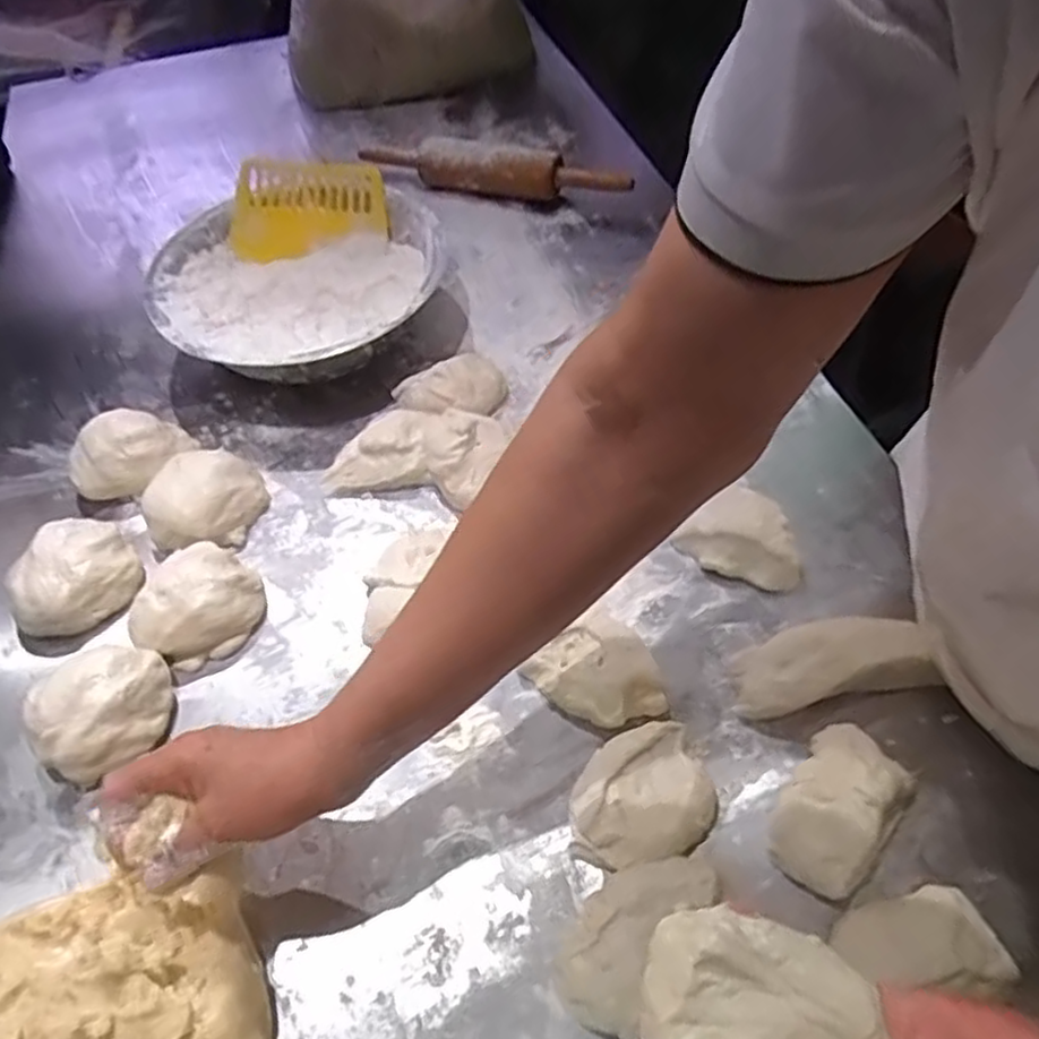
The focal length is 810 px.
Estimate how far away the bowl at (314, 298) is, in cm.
80.6
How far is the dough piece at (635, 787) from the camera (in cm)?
52.2
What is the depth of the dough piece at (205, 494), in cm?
68.6
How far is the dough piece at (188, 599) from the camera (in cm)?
62.2
